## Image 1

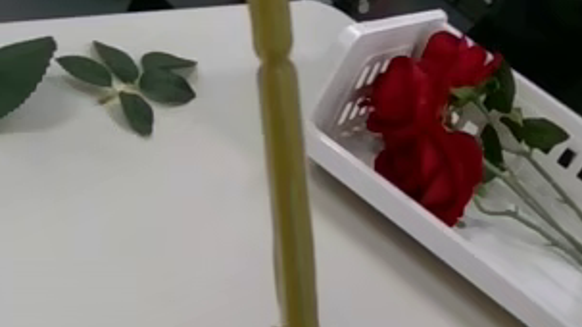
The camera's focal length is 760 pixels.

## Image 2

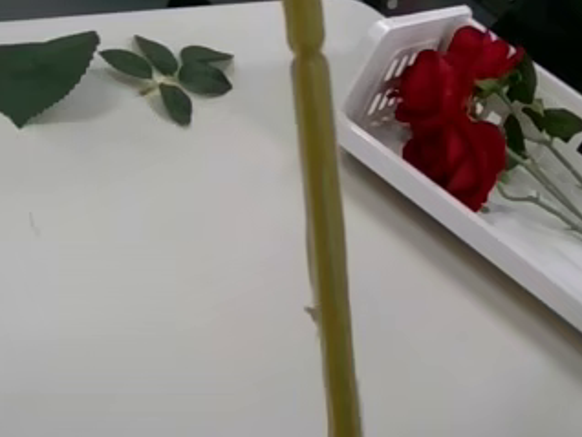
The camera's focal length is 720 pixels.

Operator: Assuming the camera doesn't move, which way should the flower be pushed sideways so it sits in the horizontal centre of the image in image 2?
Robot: left
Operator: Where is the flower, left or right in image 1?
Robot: right
